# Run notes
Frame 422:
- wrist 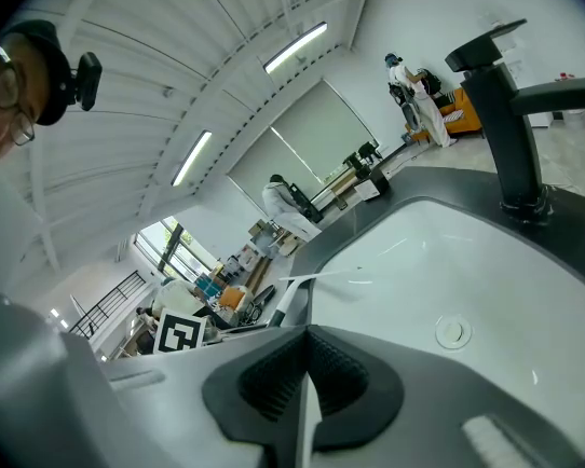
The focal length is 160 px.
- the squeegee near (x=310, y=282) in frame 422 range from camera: 0.35 m
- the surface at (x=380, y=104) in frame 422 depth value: 3.03 m
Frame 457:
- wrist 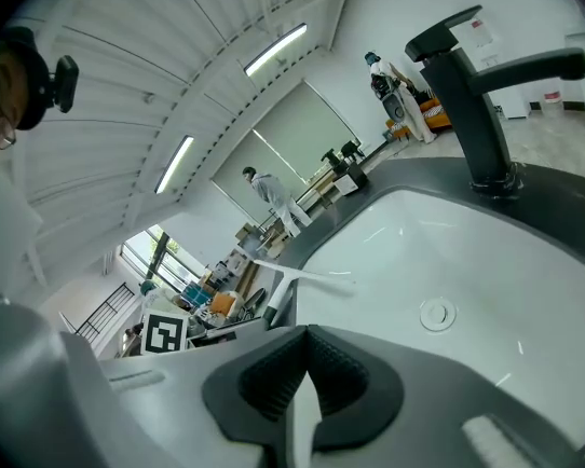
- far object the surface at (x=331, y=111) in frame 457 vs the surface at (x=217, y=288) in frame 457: the surface at (x=217, y=288) in frame 457
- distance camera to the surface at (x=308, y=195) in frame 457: 4.22 m
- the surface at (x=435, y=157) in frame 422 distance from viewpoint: 1.87 m
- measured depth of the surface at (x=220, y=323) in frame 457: 2.13 m
